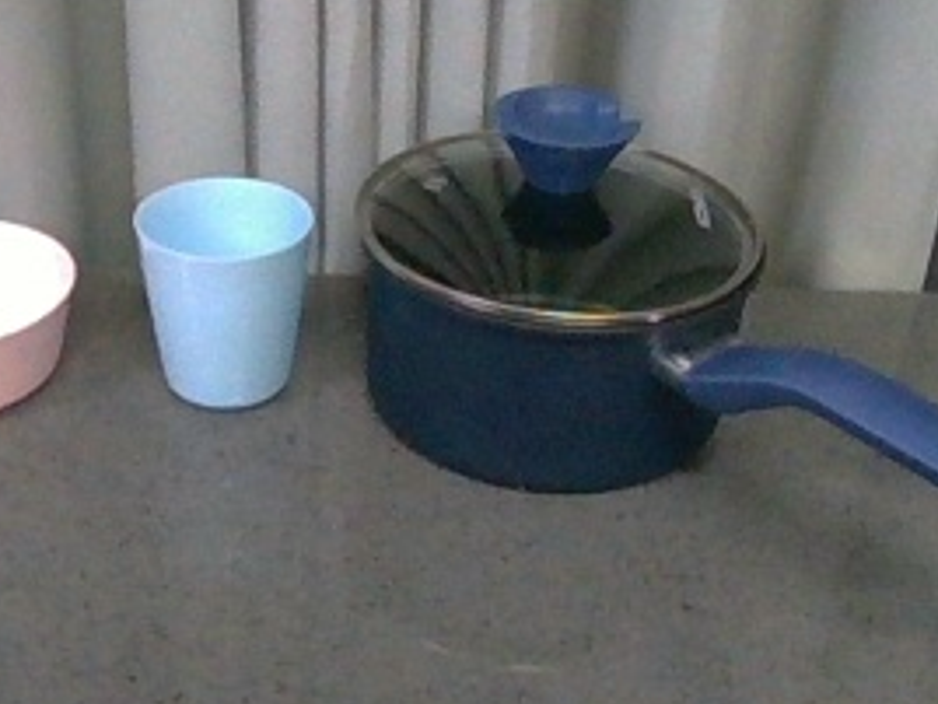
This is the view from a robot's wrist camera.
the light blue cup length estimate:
4.1 in
